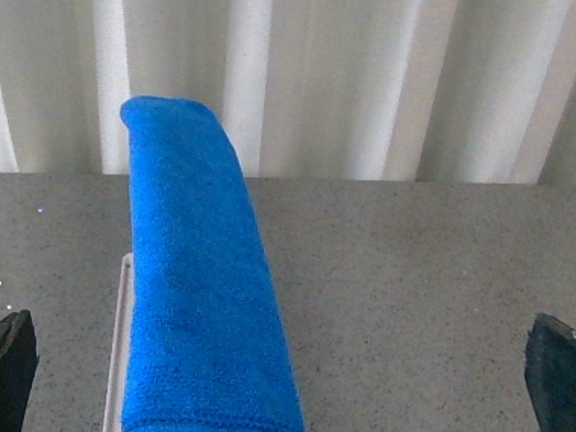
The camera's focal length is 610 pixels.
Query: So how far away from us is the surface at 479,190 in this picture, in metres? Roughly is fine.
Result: 0.77 metres.
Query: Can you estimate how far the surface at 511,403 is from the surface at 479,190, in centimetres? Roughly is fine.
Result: 35 centimetres.
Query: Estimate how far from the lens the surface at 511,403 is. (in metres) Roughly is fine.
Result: 0.47 metres.
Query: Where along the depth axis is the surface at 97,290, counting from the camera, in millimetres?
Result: 525 millimetres.
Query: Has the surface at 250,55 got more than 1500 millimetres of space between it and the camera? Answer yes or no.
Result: No.
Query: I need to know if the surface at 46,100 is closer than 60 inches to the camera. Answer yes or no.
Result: Yes.
